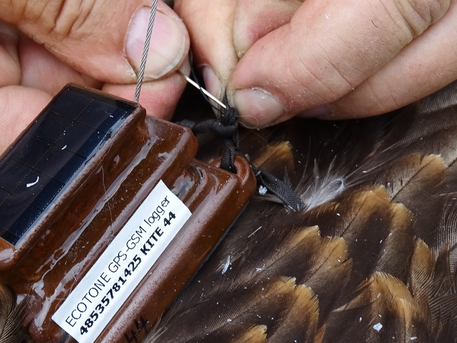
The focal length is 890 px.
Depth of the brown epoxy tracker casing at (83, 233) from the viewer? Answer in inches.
Roughly 6.8 in.
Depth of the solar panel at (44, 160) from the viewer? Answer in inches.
Roughly 6.5 in.
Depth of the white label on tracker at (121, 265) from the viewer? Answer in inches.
Roughly 6.9 in.
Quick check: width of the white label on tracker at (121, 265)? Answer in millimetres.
About 9 mm, judging by the image.
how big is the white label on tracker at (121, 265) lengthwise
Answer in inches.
Roughly 1.4 in at its longest.
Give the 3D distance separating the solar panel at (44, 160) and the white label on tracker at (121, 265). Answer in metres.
~0.027 m
